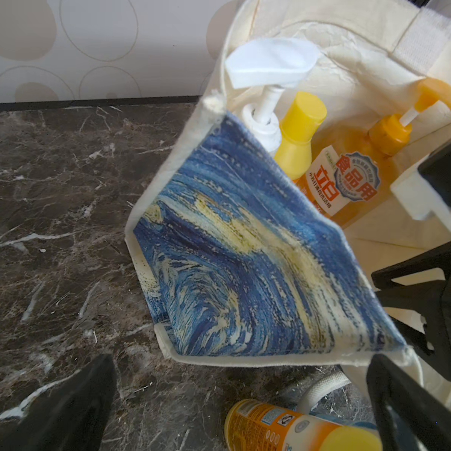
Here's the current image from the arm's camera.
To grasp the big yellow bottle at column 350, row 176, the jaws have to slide right.
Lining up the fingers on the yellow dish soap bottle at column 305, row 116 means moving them 4.6 cm to the right and 7.1 cm up.
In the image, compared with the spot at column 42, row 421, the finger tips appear higher.
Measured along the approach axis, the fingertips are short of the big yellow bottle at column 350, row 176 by 19.0 cm.
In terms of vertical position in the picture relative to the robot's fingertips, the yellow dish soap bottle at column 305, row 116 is further up.
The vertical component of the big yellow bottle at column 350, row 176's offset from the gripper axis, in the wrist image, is 1.3 cm up.
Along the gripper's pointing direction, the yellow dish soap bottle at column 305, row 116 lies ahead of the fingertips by 13.2 cm.
